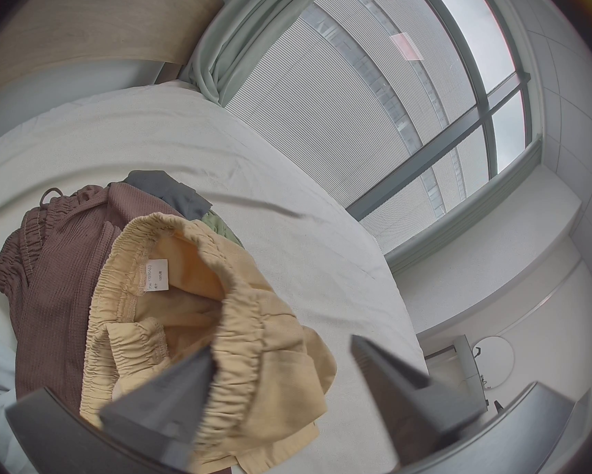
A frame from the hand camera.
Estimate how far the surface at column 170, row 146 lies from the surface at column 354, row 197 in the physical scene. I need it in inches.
58.3 inches.
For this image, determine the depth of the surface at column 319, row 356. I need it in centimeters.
20.5 centimeters.
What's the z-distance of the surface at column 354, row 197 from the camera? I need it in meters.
1.562 meters.
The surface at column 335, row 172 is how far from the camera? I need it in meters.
1.357 meters.
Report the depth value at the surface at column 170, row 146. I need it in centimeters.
33.9 centimeters.
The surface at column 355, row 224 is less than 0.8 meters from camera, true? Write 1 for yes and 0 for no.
0
